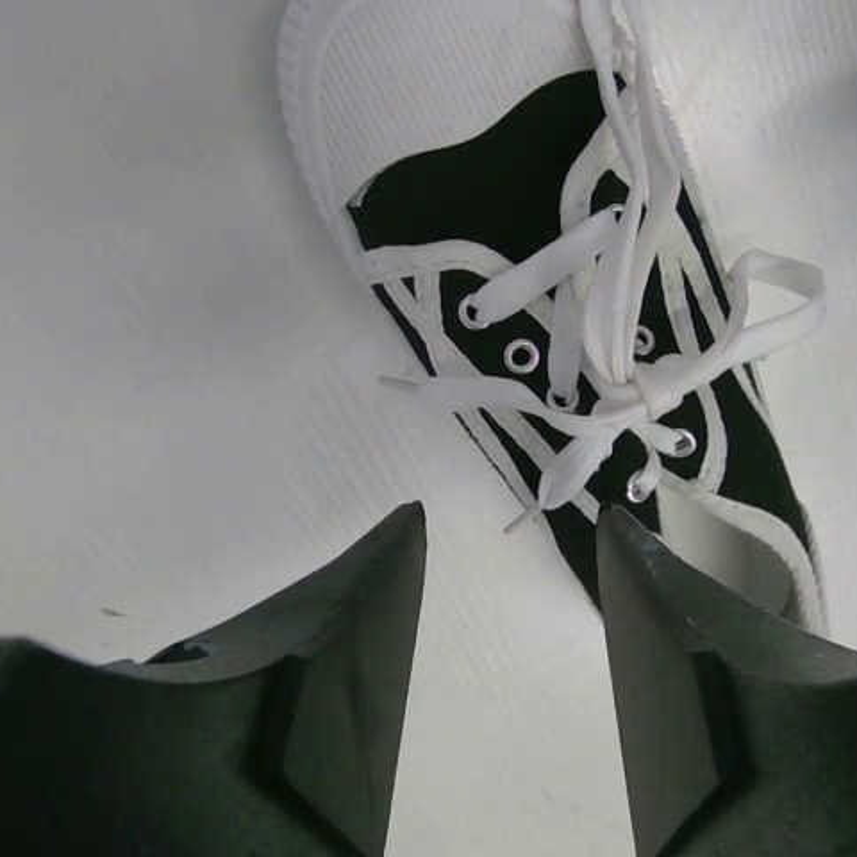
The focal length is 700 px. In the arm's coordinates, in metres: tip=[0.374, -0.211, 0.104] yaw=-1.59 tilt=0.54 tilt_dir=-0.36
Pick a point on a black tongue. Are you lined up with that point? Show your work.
Black tongue: at (490, 188)
Where the gripper would land: (483, 454)
Gap right in the picture ≈ 0.005 m
Gap up in the picture ≈ 0.065 m
Picture right, in the arm's axes = (cos(yaw), sin(yaw)) = (cos(-1.59), sin(-1.59)) = (-0.019, -1.000)
Picture up, in the arm's axes = (-sin(yaw), cos(yaw)) = (1.000, -0.019)
Move = gap right * picture right + gap up * picture up = 0.005 * (-0.019, -1.000) + 0.065 * (1.000, -0.019) = (0.065, -0.006) m
Goal = tip + move = (0.374, -0.211) + (0.065, -0.006) = (0.439, -0.217) m
Distance to move = sqrt(0.065^2 + (-0.006)^2) = 0.065 m
Lined up (within 0.02 m)? 0.065 >= 0.02, so no
